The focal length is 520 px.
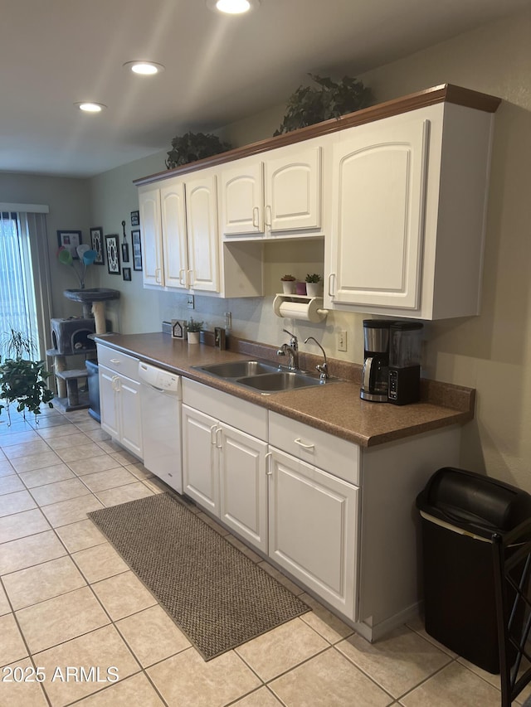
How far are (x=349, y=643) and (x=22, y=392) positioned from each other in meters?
3.96

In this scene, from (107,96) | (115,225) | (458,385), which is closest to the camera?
(458,385)

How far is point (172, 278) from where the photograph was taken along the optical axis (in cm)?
381

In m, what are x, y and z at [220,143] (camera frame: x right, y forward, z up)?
(-0.31, 3.52, 1.42)

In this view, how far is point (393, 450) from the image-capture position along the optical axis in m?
2.04

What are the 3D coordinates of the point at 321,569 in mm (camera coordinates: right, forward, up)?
(238, 2213, -920)

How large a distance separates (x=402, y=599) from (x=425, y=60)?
2.33 m

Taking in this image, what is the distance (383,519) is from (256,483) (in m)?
0.70

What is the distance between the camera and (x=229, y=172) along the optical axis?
3.04 m

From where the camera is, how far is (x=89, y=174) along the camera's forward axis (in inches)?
223

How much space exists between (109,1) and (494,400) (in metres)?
2.10

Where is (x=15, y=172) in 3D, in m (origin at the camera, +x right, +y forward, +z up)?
(-2.63, 5.47, 1.90)

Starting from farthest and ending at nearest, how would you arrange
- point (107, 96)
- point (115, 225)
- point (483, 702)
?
point (115, 225), point (107, 96), point (483, 702)

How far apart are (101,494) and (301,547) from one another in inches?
68.3

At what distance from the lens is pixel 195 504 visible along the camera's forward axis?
3336 millimetres

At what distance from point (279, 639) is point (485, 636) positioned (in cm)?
80

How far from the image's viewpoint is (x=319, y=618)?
227 centimetres

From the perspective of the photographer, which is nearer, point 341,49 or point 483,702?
point 483,702

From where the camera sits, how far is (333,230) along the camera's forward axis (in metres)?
2.37

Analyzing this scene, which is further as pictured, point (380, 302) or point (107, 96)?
point (107, 96)

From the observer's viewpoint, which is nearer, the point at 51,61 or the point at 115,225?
the point at 51,61

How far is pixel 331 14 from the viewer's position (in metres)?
1.96

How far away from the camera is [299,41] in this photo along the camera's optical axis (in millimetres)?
2195
